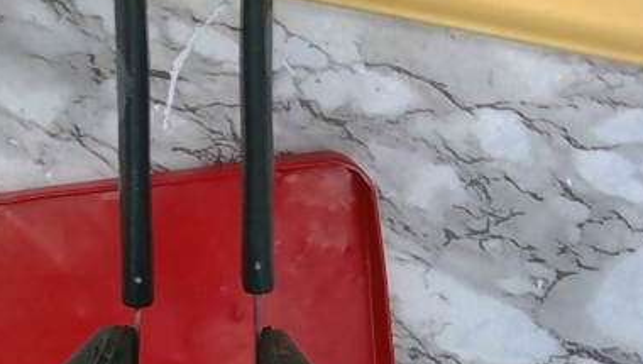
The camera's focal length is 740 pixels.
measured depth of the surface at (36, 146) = 22 centimetres.
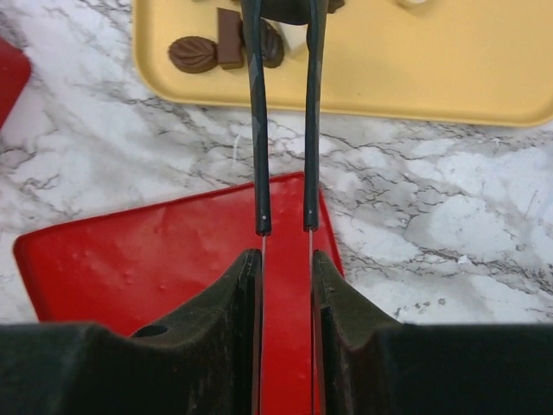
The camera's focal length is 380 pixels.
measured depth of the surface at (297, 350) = 30 centimetres.
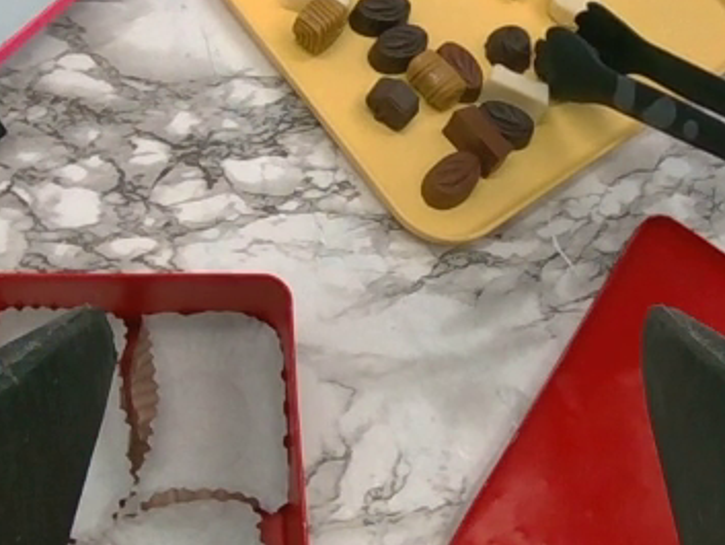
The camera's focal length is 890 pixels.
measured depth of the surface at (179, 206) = 43 centimetres.
